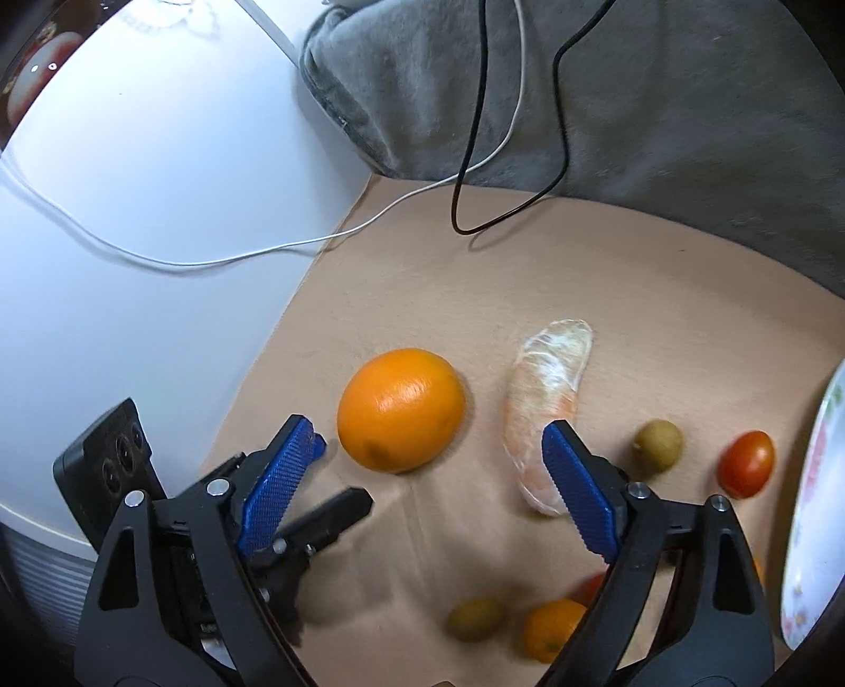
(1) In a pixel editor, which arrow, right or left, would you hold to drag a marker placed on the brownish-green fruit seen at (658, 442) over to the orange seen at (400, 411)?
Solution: left
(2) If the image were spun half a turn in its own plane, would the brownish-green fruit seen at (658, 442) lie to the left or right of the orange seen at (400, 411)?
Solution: left
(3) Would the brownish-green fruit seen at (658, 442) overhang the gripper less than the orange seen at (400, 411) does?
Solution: yes
